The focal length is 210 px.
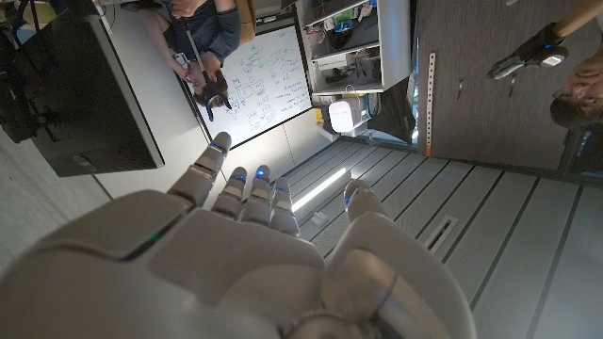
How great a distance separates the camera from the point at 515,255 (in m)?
1.346

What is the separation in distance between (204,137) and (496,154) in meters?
2.636

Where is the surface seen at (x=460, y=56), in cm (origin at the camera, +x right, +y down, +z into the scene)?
(125.8, -84.7, 161.4)

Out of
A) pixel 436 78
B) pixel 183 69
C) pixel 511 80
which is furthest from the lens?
pixel 436 78

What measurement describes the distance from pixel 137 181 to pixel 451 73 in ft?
9.130

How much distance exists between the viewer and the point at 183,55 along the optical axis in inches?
51.84

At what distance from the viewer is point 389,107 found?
2.155m

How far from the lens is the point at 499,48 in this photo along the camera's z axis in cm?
145.4

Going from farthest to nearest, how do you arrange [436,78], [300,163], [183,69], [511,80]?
[300,163]
[436,78]
[511,80]
[183,69]

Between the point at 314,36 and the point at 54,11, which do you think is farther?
the point at 314,36

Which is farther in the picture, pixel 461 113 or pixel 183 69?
pixel 461 113

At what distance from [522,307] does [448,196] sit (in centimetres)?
82.5

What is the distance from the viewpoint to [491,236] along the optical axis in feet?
4.820

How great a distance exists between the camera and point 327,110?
244.4 cm

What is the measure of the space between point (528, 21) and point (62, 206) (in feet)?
9.469

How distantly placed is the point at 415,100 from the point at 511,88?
25.83 inches

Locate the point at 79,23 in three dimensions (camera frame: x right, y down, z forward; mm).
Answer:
(-481, -310, 462)

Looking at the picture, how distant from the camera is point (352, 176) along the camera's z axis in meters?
2.294

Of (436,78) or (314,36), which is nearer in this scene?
(436,78)

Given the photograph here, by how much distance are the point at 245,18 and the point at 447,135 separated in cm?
196.1

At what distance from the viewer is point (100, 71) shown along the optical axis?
499 mm

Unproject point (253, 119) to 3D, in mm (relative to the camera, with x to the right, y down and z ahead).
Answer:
(-417, -492, 2000)

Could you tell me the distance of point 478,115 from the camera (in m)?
1.753
